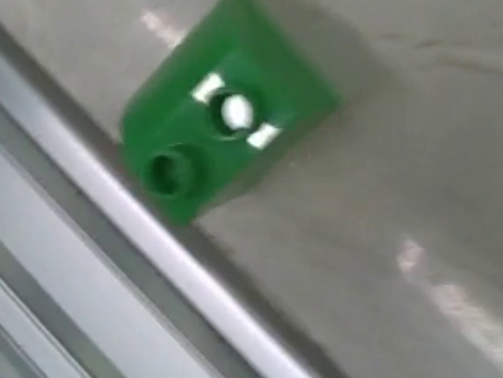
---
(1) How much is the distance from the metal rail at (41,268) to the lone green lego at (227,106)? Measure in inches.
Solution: 3.1in
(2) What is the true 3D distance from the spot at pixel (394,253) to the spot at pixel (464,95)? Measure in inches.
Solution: 1.4in
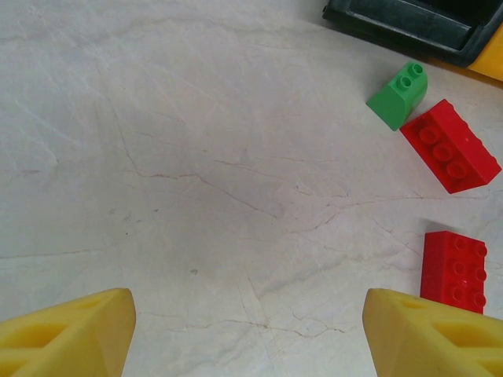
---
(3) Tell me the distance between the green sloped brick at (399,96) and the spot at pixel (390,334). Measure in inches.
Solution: 7.2in
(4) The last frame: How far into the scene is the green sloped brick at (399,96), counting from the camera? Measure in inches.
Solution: 8.4in
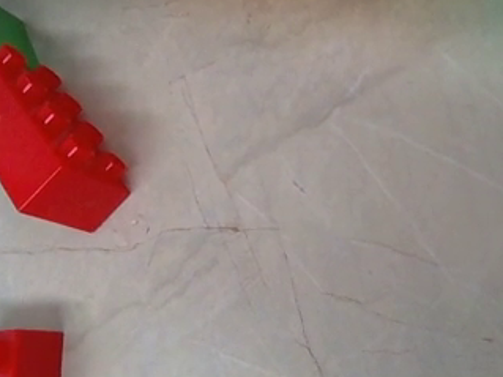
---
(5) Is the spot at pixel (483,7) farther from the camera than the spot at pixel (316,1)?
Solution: no
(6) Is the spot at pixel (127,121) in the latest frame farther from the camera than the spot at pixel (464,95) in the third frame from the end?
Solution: yes
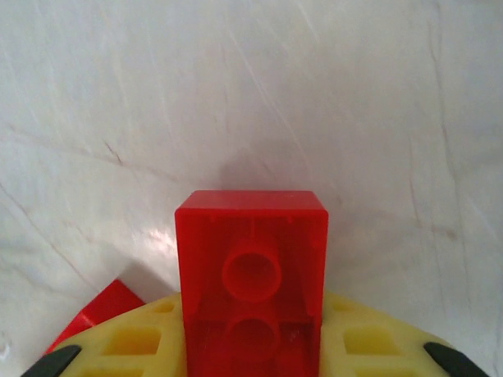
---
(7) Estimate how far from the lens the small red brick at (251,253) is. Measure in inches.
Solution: 2.4in
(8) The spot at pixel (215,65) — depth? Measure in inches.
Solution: 3.4in
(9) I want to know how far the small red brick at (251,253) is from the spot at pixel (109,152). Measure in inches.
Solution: 2.3in
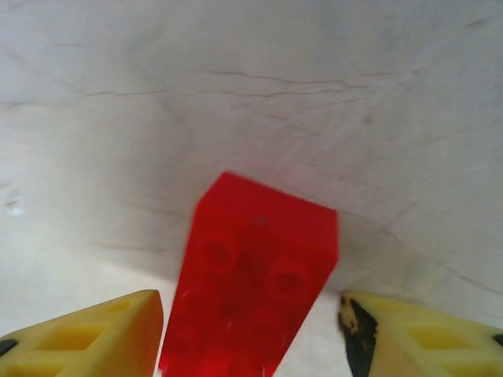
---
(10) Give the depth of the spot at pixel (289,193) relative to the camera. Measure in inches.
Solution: 3.1in
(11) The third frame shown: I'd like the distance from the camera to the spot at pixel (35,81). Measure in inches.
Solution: 8.2in
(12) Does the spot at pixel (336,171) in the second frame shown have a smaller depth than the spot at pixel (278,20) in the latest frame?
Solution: no
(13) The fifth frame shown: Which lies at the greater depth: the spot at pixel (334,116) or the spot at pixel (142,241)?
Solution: the spot at pixel (142,241)
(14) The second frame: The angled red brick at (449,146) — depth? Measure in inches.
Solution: 8.5in
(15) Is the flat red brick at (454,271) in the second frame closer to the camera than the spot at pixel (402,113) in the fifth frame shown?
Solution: no
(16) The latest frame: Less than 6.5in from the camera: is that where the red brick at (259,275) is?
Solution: yes
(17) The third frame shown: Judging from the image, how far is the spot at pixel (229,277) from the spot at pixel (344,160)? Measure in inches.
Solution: 1.9in
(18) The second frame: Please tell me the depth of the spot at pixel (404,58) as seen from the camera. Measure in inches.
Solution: 10.1in
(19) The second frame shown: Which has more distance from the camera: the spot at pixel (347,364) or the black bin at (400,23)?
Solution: the black bin at (400,23)
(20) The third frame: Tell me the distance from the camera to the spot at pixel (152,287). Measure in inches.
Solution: 7.8in
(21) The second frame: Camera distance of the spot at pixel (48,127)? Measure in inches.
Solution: 7.4in
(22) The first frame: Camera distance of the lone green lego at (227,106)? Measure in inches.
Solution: 4.8in
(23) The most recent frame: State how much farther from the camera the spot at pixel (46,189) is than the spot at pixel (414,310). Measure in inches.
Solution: 1.0in
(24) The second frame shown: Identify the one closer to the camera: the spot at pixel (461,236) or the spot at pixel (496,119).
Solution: the spot at pixel (461,236)
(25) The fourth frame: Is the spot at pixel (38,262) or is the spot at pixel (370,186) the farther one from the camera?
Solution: the spot at pixel (38,262)
